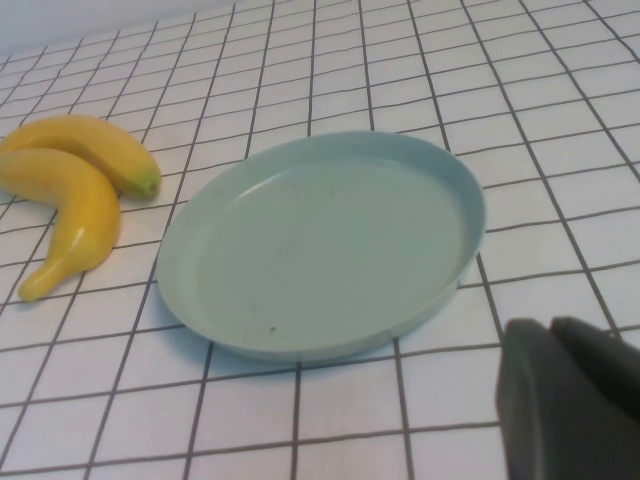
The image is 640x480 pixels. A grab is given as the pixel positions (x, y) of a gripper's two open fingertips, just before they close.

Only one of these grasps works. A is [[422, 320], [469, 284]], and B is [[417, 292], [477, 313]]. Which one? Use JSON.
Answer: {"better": "B", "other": "too_narrow"}

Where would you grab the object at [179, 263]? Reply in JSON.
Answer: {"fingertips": [[425, 267], [489, 298]]}

